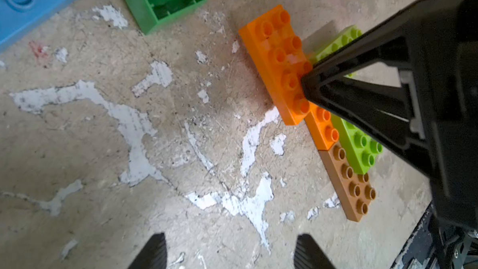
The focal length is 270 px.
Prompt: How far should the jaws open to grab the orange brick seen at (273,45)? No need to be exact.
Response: approx. 3 cm

